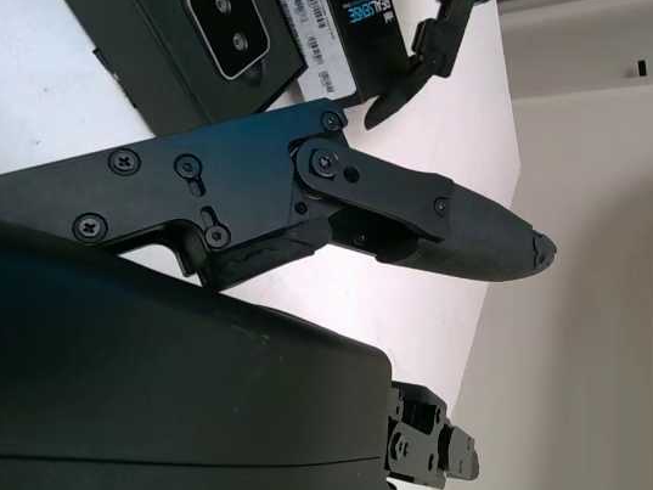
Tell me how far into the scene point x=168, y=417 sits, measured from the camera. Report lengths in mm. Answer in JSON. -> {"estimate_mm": 62}
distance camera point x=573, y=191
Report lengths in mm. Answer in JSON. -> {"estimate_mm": 1067}
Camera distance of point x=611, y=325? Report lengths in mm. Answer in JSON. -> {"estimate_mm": 852}
